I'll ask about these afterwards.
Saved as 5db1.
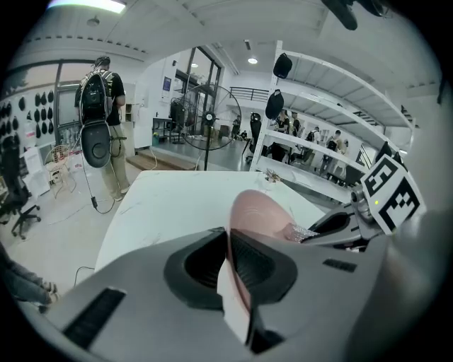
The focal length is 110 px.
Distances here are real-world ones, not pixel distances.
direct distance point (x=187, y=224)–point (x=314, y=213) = 45.1 centimetres
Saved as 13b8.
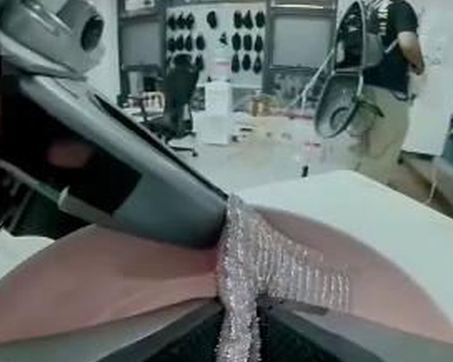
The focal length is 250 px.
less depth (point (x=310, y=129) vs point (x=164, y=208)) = point (x=164, y=208)
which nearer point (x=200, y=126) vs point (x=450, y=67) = point (x=450, y=67)
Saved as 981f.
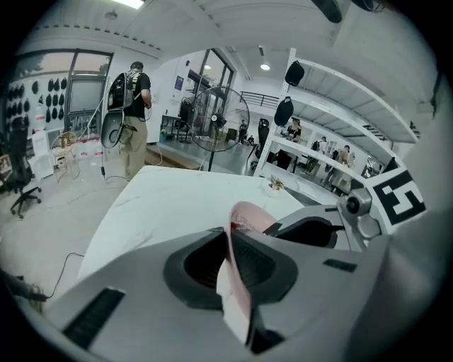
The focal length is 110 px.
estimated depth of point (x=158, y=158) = 203.1 centimetres
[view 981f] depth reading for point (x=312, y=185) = 109.5 centimetres
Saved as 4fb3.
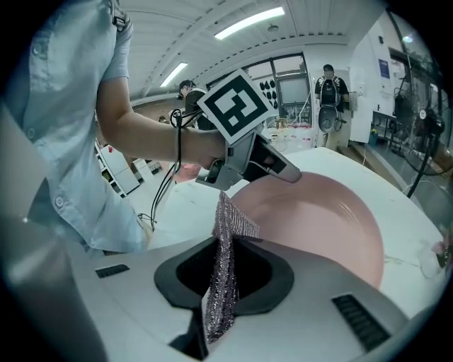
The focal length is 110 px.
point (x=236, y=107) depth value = 10.0 centimetres
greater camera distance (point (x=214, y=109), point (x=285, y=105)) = point (x=285, y=105)
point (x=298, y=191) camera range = 17.8 centimetres
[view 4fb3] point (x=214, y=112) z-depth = 10.5 centimetres
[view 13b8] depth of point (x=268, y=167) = 279.4 centimetres
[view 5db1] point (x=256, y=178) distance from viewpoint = 53.4 centimetres
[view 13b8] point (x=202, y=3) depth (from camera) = 335.7 centimetres
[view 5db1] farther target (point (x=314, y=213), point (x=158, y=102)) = point (x=158, y=102)
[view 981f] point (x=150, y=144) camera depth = 248.5 centimetres
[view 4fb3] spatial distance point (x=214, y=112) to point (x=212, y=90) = 2.4 centimetres
